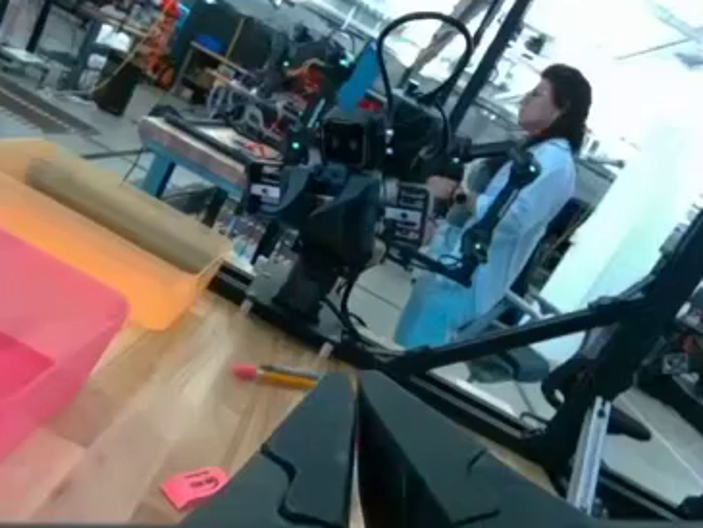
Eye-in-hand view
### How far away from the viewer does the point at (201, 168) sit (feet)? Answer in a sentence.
I'd estimate 5.9 ft.

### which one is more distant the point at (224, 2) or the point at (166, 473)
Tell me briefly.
Looks like the point at (224, 2).

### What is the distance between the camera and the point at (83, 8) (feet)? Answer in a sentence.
It's about 14.3 ft away.

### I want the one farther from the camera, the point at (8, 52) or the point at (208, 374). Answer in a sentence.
The point at (8, 52) is further away.

